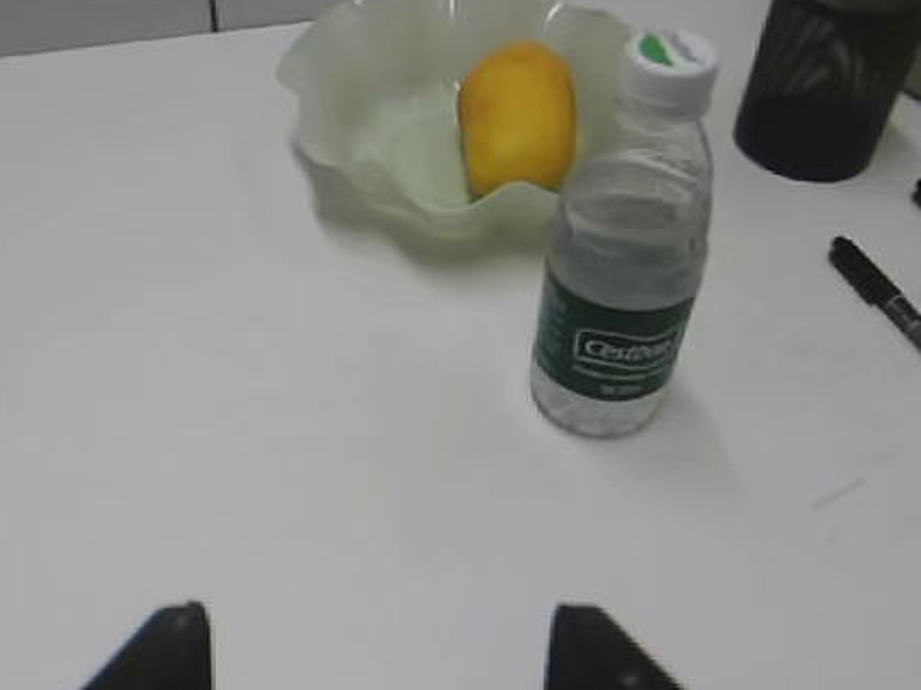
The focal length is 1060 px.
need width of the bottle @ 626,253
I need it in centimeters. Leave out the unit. 5.7
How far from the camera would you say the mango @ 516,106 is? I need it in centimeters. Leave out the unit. 54.7
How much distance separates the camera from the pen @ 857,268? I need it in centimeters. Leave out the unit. 52.8
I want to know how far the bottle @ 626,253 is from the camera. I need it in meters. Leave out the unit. 0.387
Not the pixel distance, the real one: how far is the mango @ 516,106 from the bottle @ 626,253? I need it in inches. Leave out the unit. 7.4
